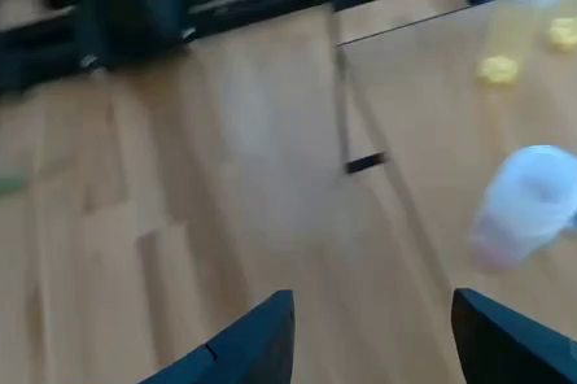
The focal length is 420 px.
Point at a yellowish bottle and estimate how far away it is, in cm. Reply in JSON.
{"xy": [506, 38], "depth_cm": 22.2}
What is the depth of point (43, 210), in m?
0.397
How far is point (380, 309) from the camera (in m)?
0.349
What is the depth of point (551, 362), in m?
0.067
